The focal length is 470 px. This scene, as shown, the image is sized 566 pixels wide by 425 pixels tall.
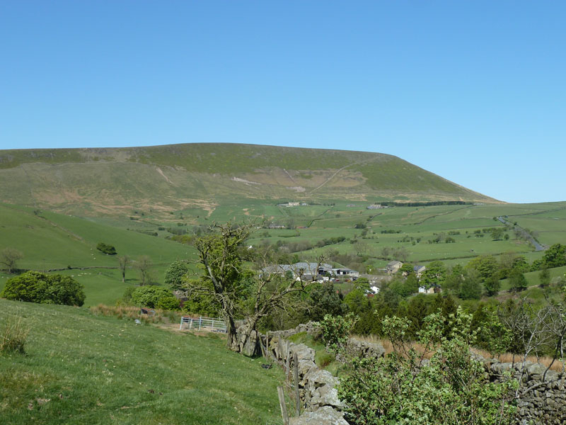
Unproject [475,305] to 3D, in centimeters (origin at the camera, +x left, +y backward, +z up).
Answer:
(-2921, -7100, -1415)

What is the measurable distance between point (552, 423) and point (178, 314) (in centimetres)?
3830

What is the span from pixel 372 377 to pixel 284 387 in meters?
14.0

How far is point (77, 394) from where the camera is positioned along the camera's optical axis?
14.6 metres

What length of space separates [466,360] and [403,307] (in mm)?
57955

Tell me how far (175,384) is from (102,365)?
2969 mm

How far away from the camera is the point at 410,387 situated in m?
9.97

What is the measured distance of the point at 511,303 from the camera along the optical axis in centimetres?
4850

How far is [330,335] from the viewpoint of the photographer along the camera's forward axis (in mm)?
14242

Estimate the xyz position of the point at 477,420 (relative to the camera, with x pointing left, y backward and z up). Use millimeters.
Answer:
(-3802, -9141, -4066)

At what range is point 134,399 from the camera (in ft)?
50.6

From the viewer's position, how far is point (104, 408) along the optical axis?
14.3 m

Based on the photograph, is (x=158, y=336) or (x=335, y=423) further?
(x=158, y=336)

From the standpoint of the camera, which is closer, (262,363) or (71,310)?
(262,363)

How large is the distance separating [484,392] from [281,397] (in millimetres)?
6026

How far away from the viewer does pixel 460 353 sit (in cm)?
1095

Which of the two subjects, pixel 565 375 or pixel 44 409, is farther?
pixel 565 375

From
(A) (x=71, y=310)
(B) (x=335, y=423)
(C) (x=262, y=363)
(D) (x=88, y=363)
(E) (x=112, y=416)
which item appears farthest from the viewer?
(A) (x=71, y=310)

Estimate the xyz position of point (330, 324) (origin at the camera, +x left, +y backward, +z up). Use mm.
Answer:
(-1401, -13906, -3319)

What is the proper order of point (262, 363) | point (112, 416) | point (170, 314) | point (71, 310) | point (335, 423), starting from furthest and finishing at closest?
1. point (170, 314)
2. point (71, 310)
3. point (262, 363)
4. point (112, 416)
5. point (335, 423)

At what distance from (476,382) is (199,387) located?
1260 cm

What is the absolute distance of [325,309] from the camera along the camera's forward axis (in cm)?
6184

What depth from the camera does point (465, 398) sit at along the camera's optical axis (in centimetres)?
1012
